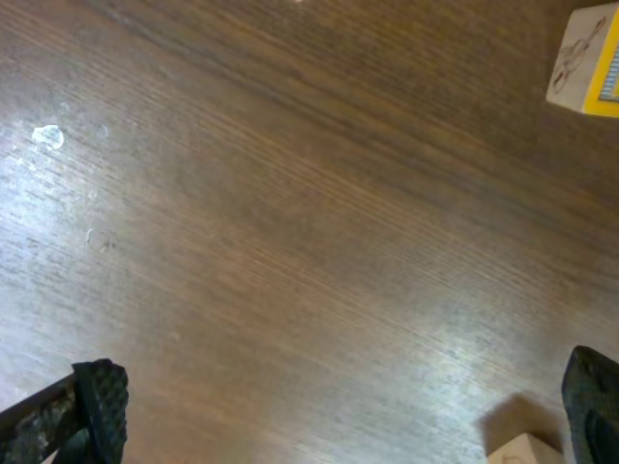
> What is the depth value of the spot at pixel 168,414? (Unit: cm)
Approx. 25.1 cm.
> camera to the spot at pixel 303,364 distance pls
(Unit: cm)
Approx. 21.9 cm.
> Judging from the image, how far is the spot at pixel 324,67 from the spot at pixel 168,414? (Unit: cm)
Approx. 21.3 cm.
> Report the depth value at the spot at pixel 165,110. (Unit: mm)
Approx. 173 mm.
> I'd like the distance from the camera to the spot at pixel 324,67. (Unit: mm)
Approx. 157 mm.
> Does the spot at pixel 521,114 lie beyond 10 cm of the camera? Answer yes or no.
Yes.
